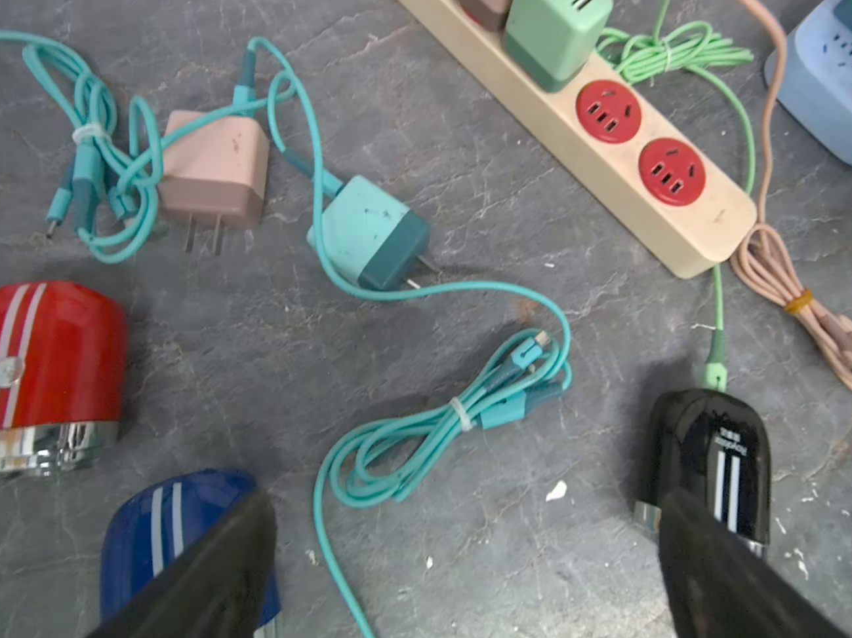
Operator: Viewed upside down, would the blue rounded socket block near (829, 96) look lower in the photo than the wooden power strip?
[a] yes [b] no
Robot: [a] yes
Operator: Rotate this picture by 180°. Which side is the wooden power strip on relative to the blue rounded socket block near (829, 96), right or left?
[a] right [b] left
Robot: [a] right
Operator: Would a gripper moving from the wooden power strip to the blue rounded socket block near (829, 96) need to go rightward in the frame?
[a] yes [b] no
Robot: [a] yes
